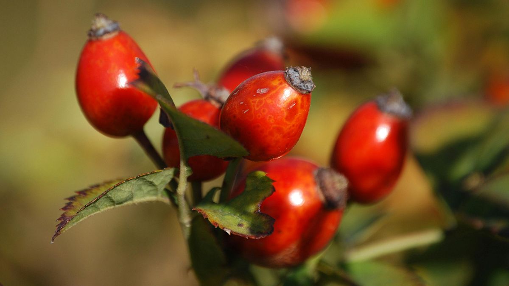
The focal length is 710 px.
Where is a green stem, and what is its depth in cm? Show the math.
Pixel: (183, 201)
Endpoints: (181, 161), (185, 239)
Size in the image = √((185 − 181)² + (239 − 161)²) = 78 px
Actual size ≈ 1.2 cm
Depth = focal length × actual size ÷ size in the image = 710 × 1.2 ÷ 78 = 10.9 cm
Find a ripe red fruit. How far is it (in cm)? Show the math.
Pixel: (111, 81)
Endpoints: (99, 14), (121, 136)
Size in the image = √((121 − 99)² + (136 − 14)²) = 124 px
Actual size ≈ 1.9 cm
Depth = focal length × actual size ÷ size in the image = 710 × 1.9 ÷ 124 = 10.9 cm
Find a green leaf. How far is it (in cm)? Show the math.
Pixel: (114, 197)
Endpoints: (57, 219), (172, 176)
Size in the image = √((172 − 57)² + (219 − 176)²) = 123 px
Actual size ≈ 1.7 cm
Depth = focal length × actual size ÷ size in the image = 710 × 1.7 ÷ 123 = 9.8 cm
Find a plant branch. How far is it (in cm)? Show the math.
Pixel: (394, 245)
Endpoints: (345, 257), (442, 233)
Size in the image = √((442 − 345)² + (257 − 233)²) = 100 px
Actual size ≈ 1.9 cm
Depth = focal length × actual size ÷ size in the image = 710 × 1.9 ÷ 100 = 13.5 cm
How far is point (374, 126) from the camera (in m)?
0.133
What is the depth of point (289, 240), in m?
0.115
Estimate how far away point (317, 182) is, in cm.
11.9
